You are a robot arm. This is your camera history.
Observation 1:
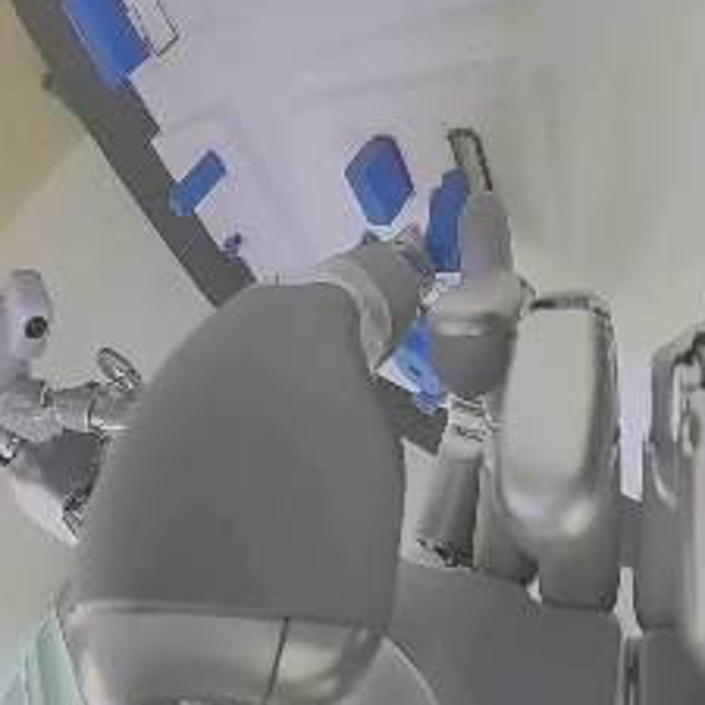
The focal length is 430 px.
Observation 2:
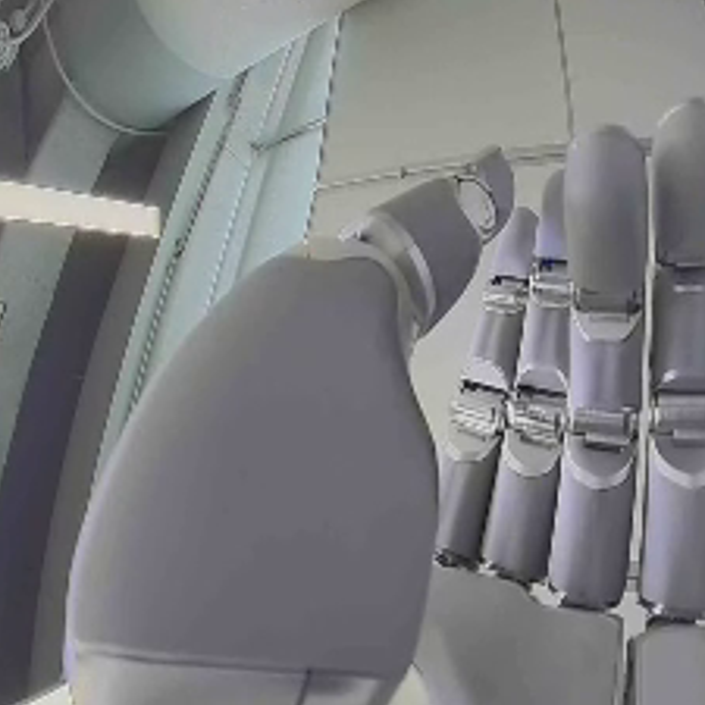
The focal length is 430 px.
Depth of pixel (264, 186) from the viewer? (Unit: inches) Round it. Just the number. 72
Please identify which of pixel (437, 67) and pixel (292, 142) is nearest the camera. pixel (437, 67)
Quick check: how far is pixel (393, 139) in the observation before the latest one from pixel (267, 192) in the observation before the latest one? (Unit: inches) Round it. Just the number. 5
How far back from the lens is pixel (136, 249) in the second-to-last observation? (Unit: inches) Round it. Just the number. 46
